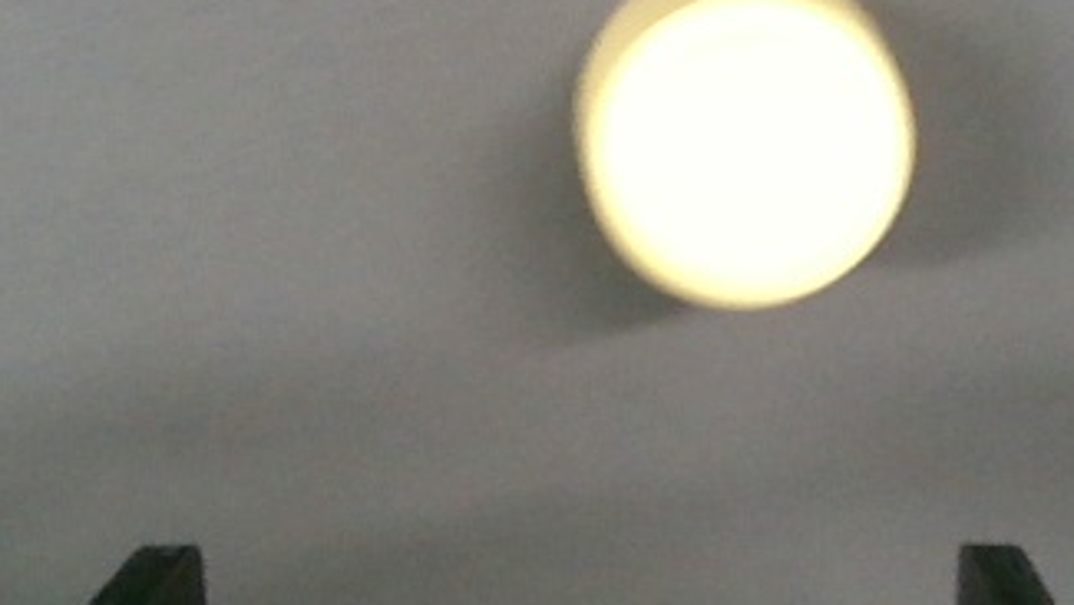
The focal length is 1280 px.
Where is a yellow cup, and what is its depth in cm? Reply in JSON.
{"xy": [748, 133], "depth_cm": 22.6}
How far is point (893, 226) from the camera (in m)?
0.312
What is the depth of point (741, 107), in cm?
22.6
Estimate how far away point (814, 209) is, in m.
0.229
